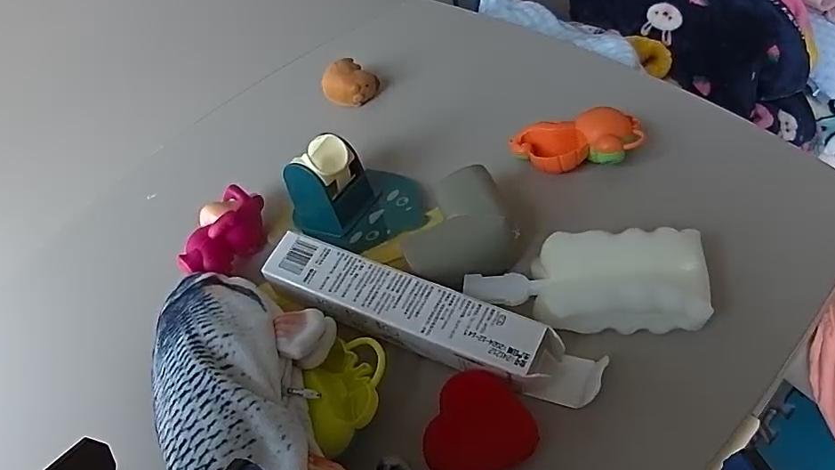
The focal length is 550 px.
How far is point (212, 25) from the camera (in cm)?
39.8
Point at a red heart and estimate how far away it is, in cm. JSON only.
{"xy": [482, 425], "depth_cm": 21.9}
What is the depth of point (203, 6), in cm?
38.1
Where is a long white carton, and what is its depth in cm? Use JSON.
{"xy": [409, 301], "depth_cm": 24.1}
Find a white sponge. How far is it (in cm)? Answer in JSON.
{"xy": [627, 279], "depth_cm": 24.3}
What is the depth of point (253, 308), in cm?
22.7
